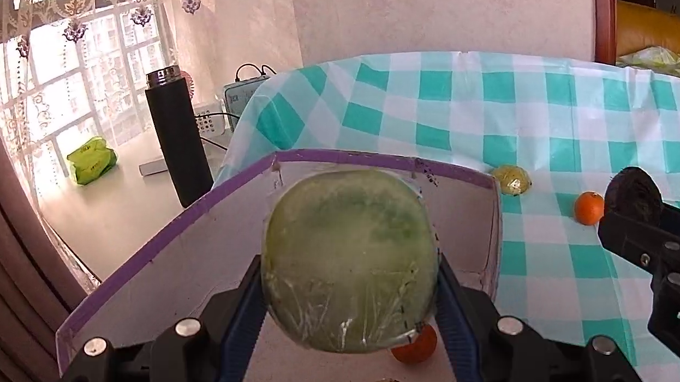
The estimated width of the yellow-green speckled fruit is 2 inches.
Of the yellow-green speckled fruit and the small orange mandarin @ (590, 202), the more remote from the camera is the small orange mandarin.
